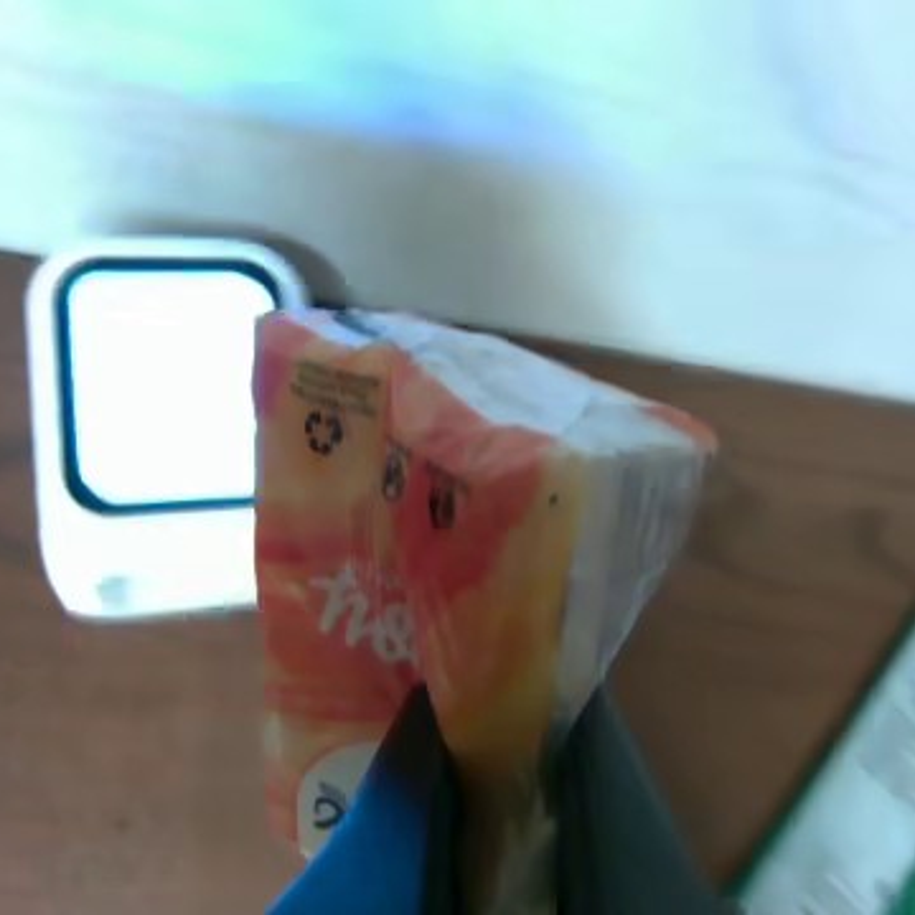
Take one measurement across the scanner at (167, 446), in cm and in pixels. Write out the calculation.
Real size ≈ 13.6 cm
Opposite edges: (167, 237), (167, 616)
Size in pixels = 616 - 237 = 379 px
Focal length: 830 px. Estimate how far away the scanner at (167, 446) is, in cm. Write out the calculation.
Depth = focal length * real size / size in pixels = 830 * 13.6 / 379 = 29.8 cm
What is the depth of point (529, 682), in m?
0.07
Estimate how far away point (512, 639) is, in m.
0.07
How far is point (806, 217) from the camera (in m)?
0.32
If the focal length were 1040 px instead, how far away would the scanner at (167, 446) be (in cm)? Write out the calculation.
Depth = focal length * real size / size in pixels = 1040 * 13.6 / 379 = 37.3 cm
